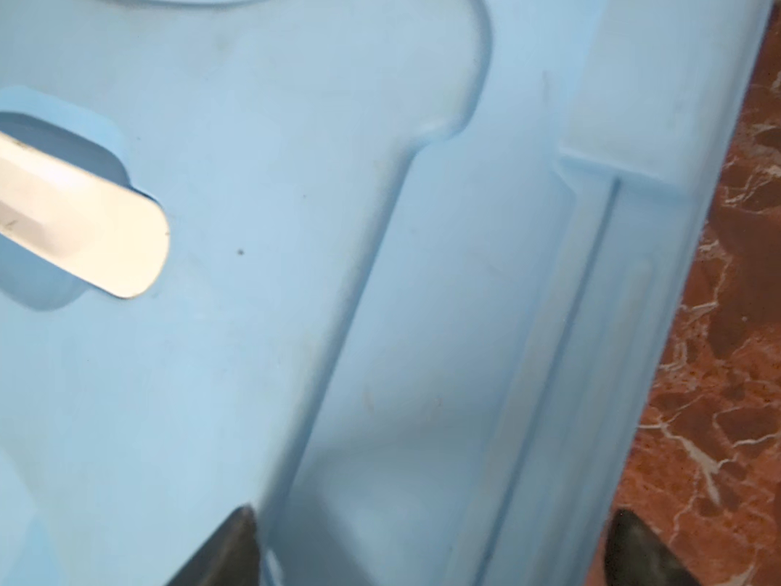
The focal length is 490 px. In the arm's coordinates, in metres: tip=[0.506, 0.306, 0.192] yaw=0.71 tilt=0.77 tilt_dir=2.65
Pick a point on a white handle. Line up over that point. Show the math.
White handle: pixel (46, 202)
Spot straight below the gripper: (419, 531)
Offset right in the image ≈ -0.108 m
Offset up in the image ≈ 0.073 m
Image right, in the arm's axes = (cos(yaw), sin(yaw)) = (cos(0.71), sin(0.71)) = (0.758, 0.652)
Image up, in the arm's axes = (-sin(yaw), cos(yaw)) = (-0.652, 0.758)
Move = offset right · image right + offset up · image up = -0.108 · (0.758, 0.652) + 0.073 · (-0.652, 0.758) = (-0.129, -0.015) m
Goal = tip + move = (0.506, 0.306) + (-0.129, -0.015) = (0.377, 0.291) m
Distance to move = √((-0.129)² + (-0.015)²) = 0.130 m
Lined up to begin with (within 0.02 m)? 0.130 ≥ 0.02, so no
